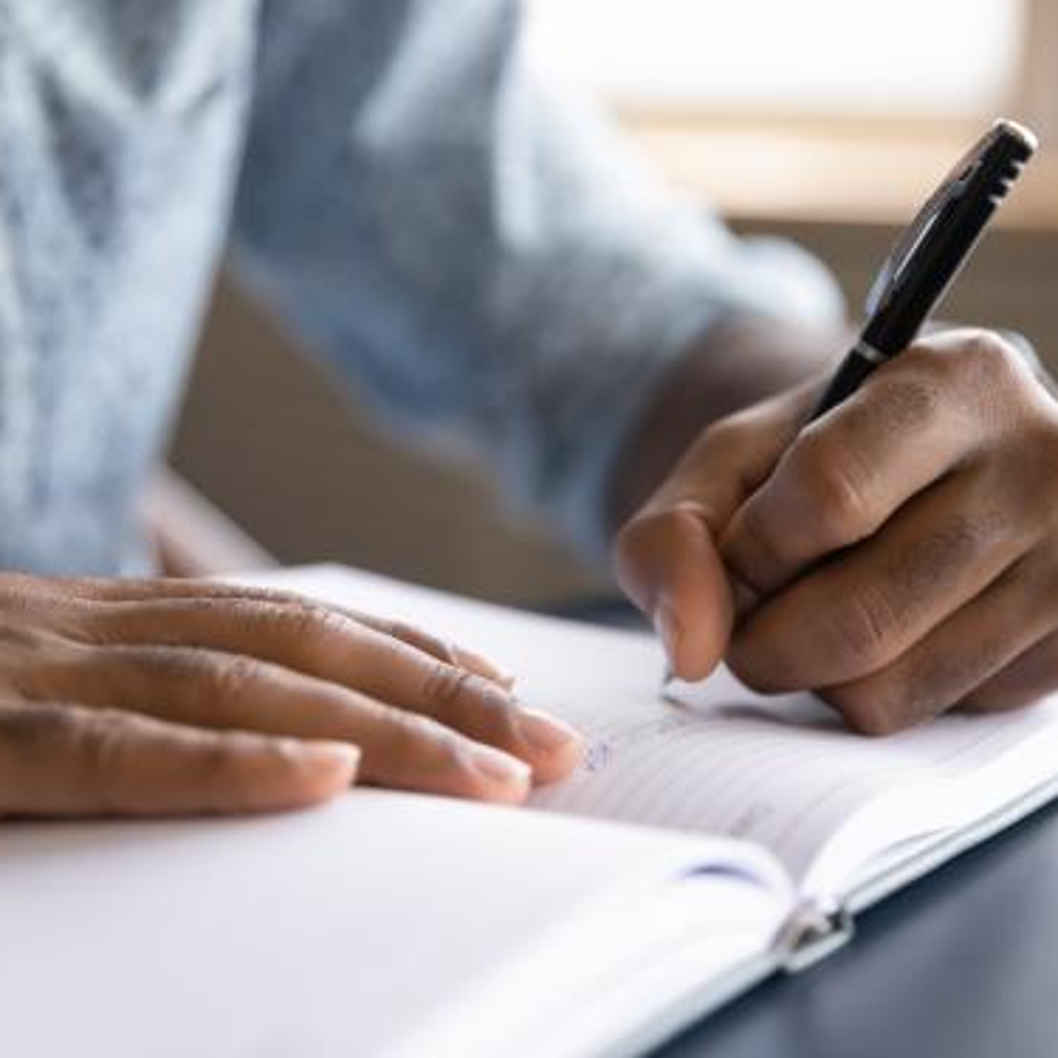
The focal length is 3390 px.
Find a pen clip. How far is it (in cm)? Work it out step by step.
Position in the image: (923, 224)
Endpoints: (864, 308), (991, 131)
Span in pixels = sqrt((991 - 864)**2 + (308 - 131)**2) = 218 px
True span ~ 4.1 cm
Depth = focal length * true span / span in pixels = 3390 * 4.1 / 218 = 63.8 cm
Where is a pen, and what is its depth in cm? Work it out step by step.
Position in the image: (932, 255)
Endpoints: (813, 418), (1019, 125)
Span in pixels = sqrt((1019 - 813)**2 + (418 - 125)**2) = 358 px
True span ~ 6.8 cm
Depth = focal length * true span / span in pixels = 3390 * 6.8 / 358 = 64.4 cm
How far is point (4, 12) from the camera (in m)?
0.875
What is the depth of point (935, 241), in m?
0.641
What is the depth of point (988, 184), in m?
0.633
